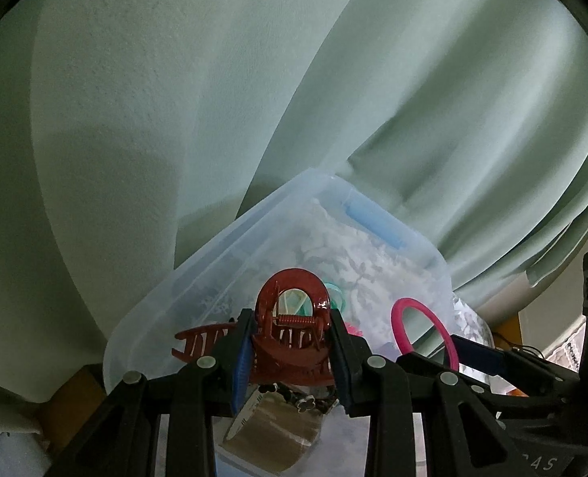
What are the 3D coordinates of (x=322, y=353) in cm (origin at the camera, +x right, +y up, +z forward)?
(1.2, -4.9, 9.7)

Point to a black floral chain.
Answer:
(300,398)

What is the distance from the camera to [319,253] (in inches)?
17.15

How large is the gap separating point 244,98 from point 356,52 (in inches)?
8.09

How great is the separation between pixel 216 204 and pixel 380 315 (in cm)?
31.3

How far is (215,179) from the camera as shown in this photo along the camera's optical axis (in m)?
0.252

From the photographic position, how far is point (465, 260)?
45.3 cm

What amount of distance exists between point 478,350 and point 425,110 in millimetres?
380

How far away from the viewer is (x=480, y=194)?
1.306 feet

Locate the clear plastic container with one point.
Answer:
(160, 297)

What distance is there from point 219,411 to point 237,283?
14.2 centimetres

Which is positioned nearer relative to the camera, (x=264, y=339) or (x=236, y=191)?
(x=264, y=339)

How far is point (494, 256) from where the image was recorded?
411 mm

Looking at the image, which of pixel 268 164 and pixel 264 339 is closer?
pixel 264 339

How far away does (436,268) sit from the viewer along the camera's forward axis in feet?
0.846

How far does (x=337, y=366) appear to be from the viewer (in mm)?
83

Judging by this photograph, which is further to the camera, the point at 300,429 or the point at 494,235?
the point at 494,235

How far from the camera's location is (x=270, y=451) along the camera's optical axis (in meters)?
0.138

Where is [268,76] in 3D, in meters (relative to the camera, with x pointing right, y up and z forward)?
(-0.021, 0.144, 0.184)
